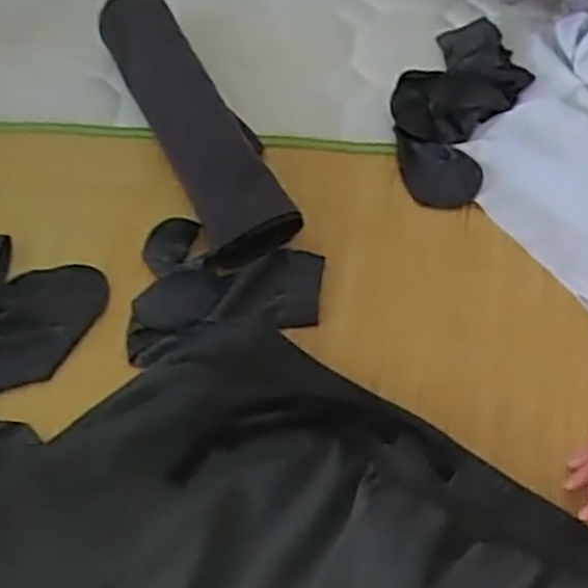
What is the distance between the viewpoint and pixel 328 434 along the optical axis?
0.611m

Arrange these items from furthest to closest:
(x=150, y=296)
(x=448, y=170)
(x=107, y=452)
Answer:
(x=448, y=170), (x=150, y=296), (x=107, y=452)

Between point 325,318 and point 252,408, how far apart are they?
0.406 ft

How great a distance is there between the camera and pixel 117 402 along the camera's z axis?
654mm

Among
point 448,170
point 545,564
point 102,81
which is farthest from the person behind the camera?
point 102,81

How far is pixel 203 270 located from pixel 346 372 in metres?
0.166

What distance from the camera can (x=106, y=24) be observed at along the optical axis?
36.66 inches

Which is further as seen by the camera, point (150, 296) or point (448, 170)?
point (448, 170)

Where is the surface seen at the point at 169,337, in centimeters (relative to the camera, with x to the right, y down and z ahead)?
(-11.1, 3.9, 71.0)

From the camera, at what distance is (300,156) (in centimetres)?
82.7

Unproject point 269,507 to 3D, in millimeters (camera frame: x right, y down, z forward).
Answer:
(-19, 163, 590)

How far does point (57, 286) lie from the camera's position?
2.480 ft

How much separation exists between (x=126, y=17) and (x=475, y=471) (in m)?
0.631

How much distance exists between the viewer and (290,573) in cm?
56.6

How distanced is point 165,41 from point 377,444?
53.5 cm

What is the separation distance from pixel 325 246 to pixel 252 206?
0.270 ft

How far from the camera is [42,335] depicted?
0.733 meters

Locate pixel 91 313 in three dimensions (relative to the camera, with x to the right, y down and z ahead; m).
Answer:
(-0.186, 0.018, 0.729)

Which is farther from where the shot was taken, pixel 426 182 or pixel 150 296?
pixel 426 182

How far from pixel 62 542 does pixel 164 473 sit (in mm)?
92

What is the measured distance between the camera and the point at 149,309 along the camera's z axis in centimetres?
72.1

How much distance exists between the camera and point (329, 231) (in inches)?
29.78

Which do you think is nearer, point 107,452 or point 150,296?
point 107,452
